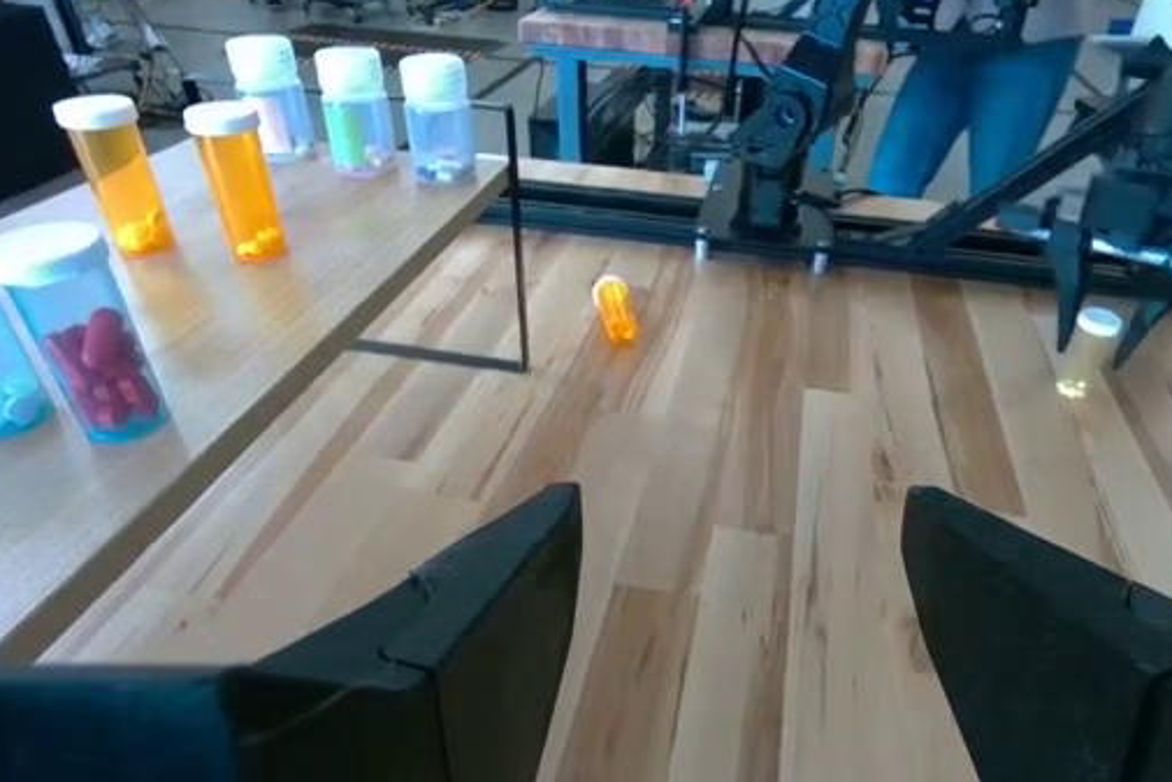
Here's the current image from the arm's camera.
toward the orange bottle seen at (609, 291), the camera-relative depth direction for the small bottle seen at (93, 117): farther
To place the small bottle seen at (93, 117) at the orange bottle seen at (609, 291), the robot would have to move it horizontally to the right in the image.
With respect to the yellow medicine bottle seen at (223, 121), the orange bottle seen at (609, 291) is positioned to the right in the frame.
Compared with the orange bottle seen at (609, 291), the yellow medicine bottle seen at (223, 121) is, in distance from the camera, closer.
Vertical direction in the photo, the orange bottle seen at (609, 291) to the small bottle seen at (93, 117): up.
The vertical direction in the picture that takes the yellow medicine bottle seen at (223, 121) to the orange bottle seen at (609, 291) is down.
